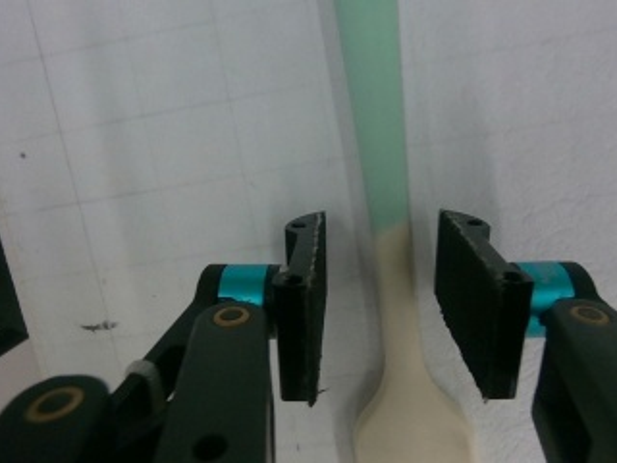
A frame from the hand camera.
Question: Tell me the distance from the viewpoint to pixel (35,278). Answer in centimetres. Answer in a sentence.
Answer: Relative to the camera, pixel (35,278) sits at a depth of 12.6 centimeters.

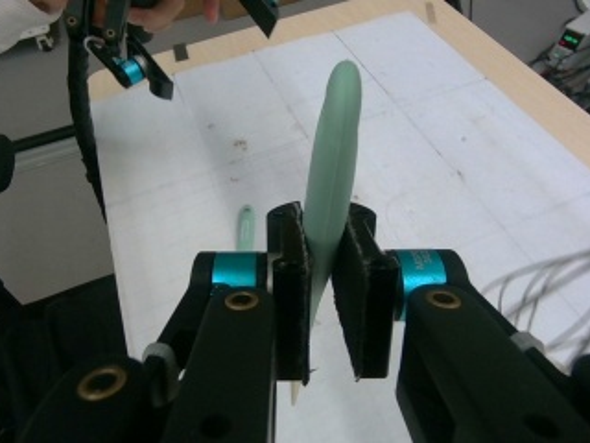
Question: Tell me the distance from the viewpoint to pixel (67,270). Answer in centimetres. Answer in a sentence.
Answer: Relative to the camera, pixel (67,270) sits at a depth of 111.9 centimeters.

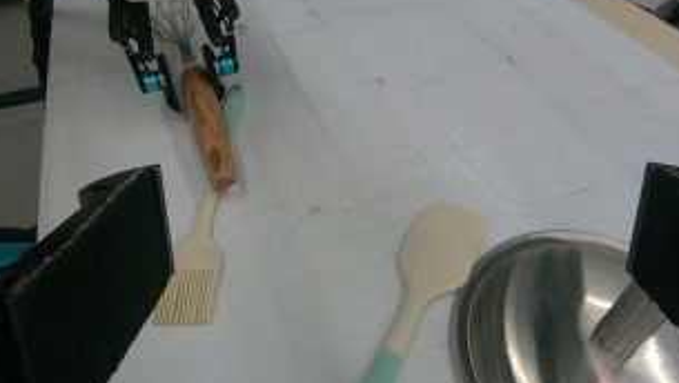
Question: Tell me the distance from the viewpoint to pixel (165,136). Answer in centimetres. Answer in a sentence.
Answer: Relative to the camera, pixel (165,136) sits at a depth of 35.4 centimeters.

